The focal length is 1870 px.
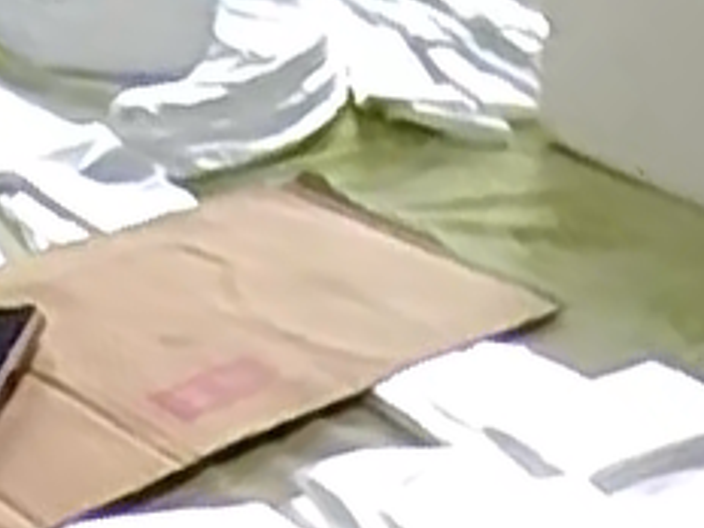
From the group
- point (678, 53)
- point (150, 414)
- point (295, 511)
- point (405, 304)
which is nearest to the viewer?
point (295, 511)

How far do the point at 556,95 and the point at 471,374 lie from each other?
0.357 m

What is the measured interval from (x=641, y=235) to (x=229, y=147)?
0.260 metres

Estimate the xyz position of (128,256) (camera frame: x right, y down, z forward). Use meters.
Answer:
(-0.117, -0.004, 0.978)

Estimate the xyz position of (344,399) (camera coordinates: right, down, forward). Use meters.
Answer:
(-0.003, 0.060, 0.824)

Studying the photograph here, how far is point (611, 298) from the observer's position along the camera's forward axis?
933 millimetres

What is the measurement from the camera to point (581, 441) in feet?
2.412

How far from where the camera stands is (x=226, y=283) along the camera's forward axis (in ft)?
3.077

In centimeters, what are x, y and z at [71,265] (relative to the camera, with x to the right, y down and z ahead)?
(-14.8, 0.1, 97.8)

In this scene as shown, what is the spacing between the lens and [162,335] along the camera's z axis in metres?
0.896

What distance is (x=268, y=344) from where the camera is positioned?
0.875 meters

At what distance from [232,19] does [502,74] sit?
0.603 ft

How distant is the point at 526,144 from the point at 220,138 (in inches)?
7.37

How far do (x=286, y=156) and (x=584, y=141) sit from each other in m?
0.177

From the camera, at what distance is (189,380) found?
838 millimetres

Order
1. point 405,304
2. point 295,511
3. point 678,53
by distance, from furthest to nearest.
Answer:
point 678,53 > point 405,304 > point 295,511

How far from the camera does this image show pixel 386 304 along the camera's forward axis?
0.932 m

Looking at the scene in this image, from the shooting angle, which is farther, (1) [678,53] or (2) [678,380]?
(1) [678,53]

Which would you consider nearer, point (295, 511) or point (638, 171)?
point (295, 511)

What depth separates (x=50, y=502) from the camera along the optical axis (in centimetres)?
76.5

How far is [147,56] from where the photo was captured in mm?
1290

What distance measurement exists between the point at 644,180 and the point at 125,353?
34.7cm

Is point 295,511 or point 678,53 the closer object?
point 295,511
